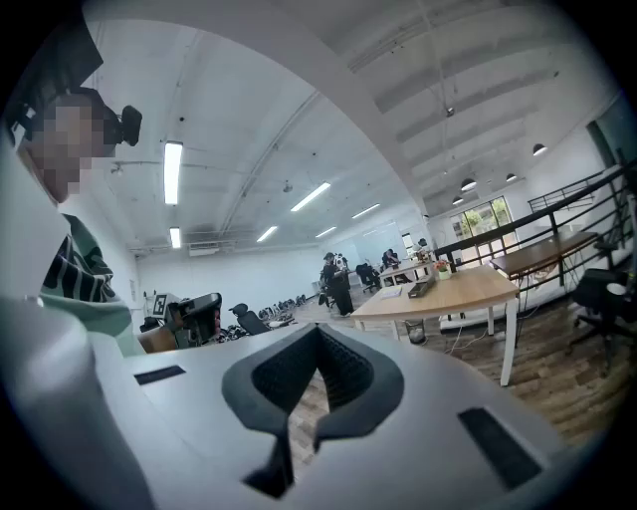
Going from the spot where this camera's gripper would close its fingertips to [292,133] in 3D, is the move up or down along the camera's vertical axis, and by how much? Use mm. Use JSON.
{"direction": "up", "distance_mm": 2174}

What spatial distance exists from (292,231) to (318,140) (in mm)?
4519

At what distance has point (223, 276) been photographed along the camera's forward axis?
4707 millimetres

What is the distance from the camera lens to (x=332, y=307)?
4490 millimetres

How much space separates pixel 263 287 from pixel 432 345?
5.50m

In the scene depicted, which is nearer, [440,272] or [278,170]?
[440,272]

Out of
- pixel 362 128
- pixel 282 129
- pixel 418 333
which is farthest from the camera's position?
pixel 282 129

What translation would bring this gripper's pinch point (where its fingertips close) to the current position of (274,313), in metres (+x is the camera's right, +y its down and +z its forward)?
(-1.744, 2.291, 5.251)

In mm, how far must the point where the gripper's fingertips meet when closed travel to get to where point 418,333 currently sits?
2000

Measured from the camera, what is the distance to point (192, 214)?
3082 mm

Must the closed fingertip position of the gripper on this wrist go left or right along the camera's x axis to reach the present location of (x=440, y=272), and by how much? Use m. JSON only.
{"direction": "right", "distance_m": 1.160}

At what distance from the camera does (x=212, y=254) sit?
15.296 ft

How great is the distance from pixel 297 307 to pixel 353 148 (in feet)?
18.94

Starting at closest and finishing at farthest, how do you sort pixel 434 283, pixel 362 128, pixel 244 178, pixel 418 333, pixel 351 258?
pixel 362 128
pixel 434 283
pixel 418 333
pixel 244 178
pixel 351 258

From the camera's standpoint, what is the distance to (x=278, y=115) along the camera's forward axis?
172.1cm

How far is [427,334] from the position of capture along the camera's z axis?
1.52 metres

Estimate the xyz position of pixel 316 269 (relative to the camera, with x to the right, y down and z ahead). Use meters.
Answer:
(-0.202, 0.856, 7.216)

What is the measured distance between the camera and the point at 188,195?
2481 mm

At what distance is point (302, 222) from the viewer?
22.112 ft

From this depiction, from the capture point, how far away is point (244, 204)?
3.95m

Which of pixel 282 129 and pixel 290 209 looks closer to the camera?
pixel 282 129

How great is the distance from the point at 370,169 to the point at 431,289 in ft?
14.05

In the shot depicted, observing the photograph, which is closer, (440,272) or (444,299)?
(444,299)

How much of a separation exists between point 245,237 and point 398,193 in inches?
249.20

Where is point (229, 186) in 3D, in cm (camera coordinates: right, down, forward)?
(-196.3, -140.7, 281.7)

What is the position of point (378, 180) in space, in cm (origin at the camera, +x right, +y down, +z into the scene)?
(213.5, -259.2, 498.8)

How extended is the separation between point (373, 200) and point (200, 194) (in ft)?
20.15
